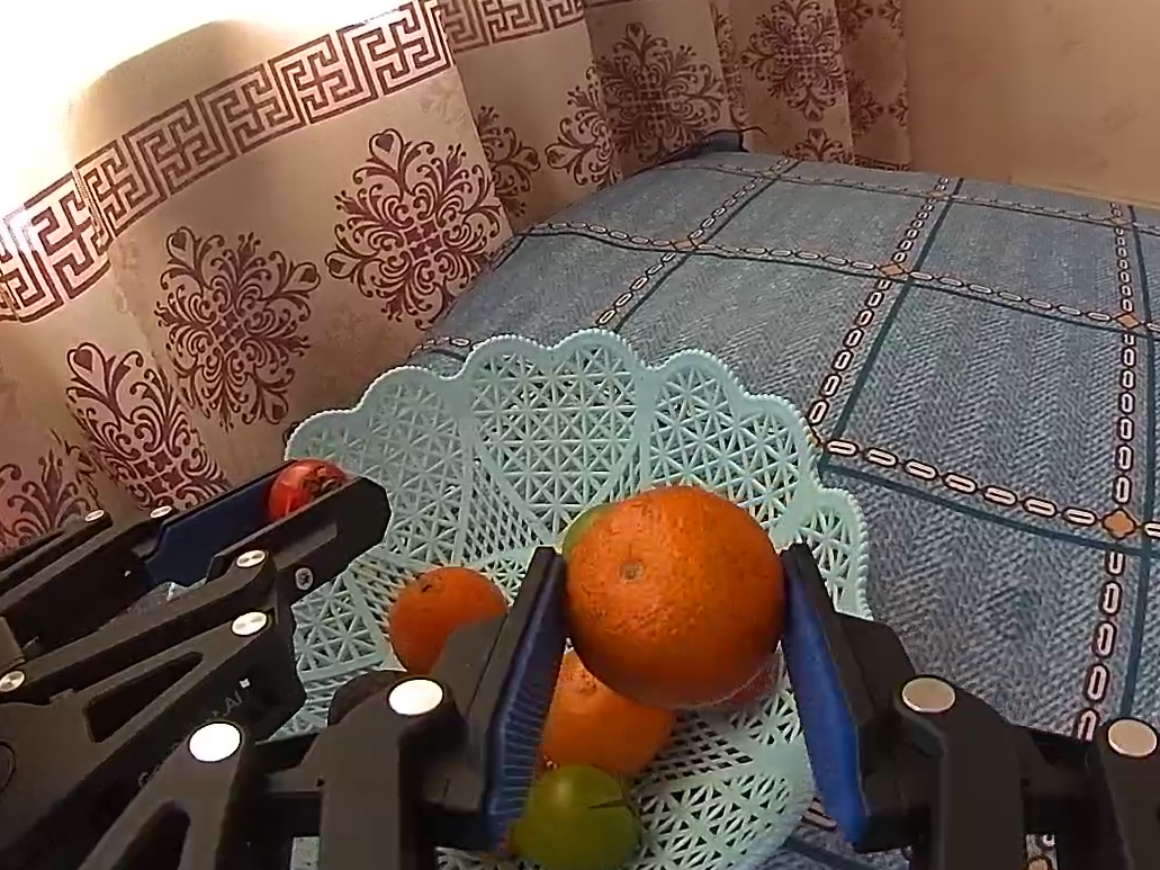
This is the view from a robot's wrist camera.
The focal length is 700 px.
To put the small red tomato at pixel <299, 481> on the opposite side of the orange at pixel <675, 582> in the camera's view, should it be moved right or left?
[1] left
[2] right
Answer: 2
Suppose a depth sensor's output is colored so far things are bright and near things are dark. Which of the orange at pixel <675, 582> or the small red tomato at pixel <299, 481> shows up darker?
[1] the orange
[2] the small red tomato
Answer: 1
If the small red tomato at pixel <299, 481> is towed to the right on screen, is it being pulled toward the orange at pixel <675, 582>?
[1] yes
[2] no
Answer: 1
